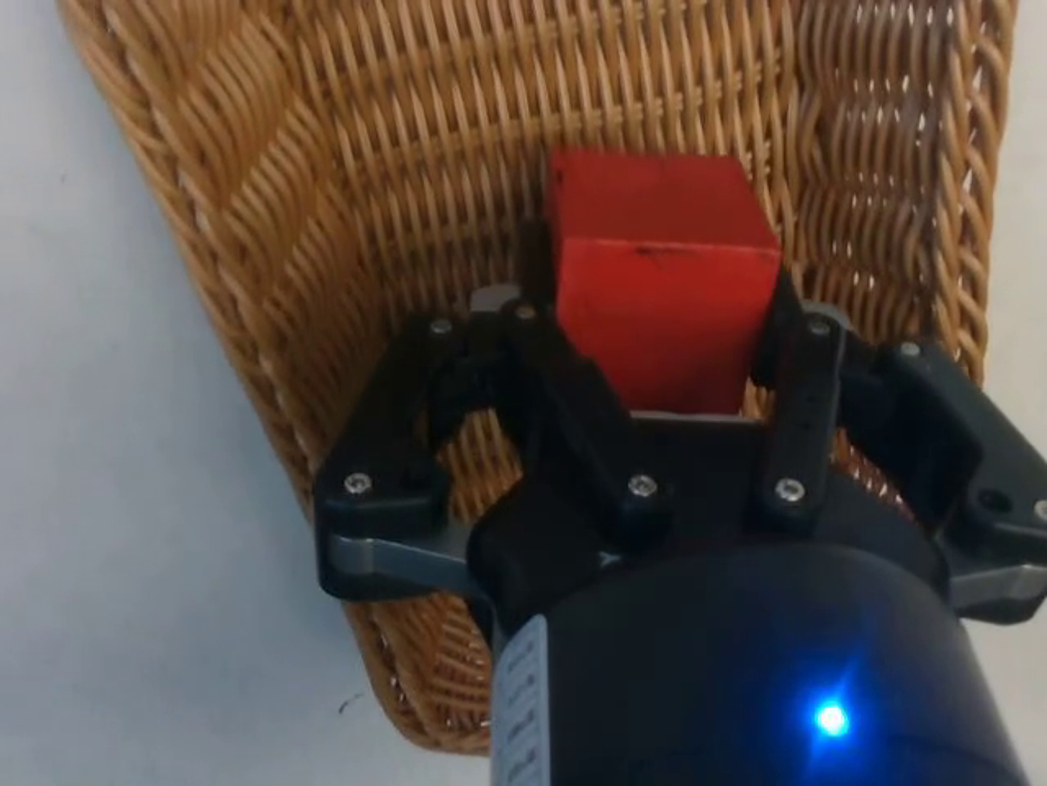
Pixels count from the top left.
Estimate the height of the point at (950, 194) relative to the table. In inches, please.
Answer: 2.3
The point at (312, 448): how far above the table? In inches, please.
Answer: 2.6
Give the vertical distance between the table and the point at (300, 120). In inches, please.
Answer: 0.8
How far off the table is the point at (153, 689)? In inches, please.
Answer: 0.0
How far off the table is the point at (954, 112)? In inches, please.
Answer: 2.2
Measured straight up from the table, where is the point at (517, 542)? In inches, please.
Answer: 6.9
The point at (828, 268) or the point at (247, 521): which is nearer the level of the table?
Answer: point at (247, 521)
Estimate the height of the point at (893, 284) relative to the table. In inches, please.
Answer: 1.7
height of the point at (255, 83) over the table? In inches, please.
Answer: 1.2
